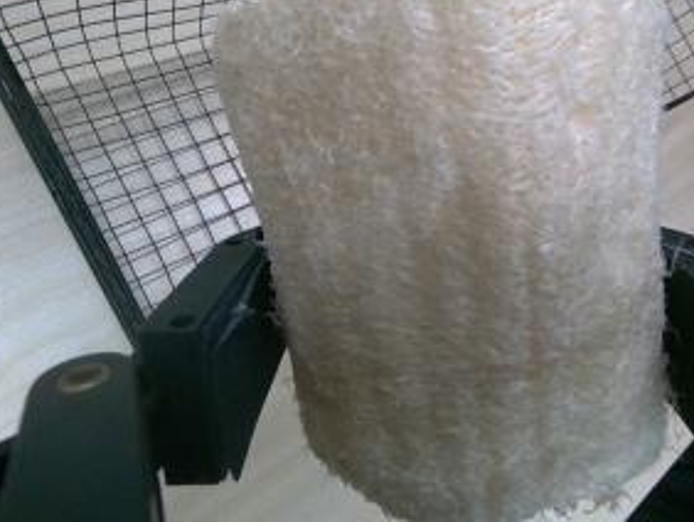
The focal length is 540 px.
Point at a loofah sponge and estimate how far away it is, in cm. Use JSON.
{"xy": [439, 67], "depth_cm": 5.7}
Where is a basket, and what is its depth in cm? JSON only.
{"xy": [97, 87], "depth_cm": 25.2}
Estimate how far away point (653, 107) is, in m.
0.07
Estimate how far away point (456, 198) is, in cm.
6.1
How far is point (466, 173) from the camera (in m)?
0.06
